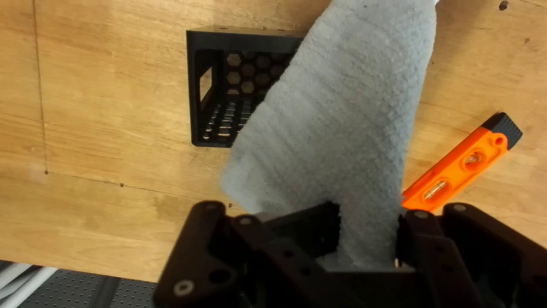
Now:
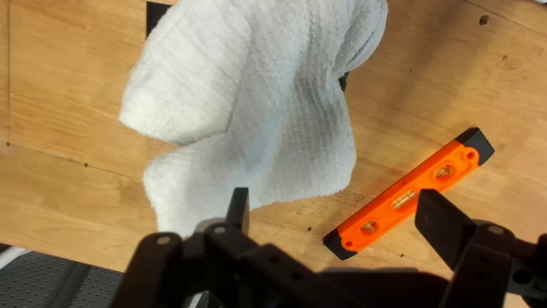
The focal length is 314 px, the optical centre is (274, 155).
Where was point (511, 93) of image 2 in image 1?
[535, 75]
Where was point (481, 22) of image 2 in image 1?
[501, 8]
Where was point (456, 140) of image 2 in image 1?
[483, 127]
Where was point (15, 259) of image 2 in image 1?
[49, 276]
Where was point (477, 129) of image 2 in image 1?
[503, 114]
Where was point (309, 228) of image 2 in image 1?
hidden
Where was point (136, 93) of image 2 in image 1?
moved
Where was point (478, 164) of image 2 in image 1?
[507, 148]
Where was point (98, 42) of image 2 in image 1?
[125, 67]
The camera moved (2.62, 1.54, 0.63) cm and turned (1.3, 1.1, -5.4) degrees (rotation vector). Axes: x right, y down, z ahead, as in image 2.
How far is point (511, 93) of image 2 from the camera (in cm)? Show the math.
In image 1: (535, 75)
Lens distortion: small
Corrected for the turn = (535, 75) rotated by (-1.3, -1.1, 5.4) degrees = (530, 108)
Shift in x = 530 - 511 = 19 px
Pixels from centre = 530 - 274 = 256 px
Depth = (focal length * move right - pixels from centre * move ahead) / shift = (314 * 2.62 - 256 * 0.63) / 19 = (822.68 - 161.28) / 19 = 661.4 / 19 = 34.8 cm
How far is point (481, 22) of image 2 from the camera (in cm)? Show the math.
In image 1: (501, 8)
Lens distortion: small
Corrected for the turn = (501, 8) rotated by (-1.3, -1.1, 5.4) degrees = (502, 40)
Shift in x = 502 - 481 = 21 px
Pixels from centre = 502 - 274 = 228 px
Depth = (focal length * move right - pixels from centre * move ahead) / shift = (314 * 2.62 - 228 * 0.63) / 21 = (822.68 - 143.64) / 21 = 679.04 / 21 = 32.3 cm
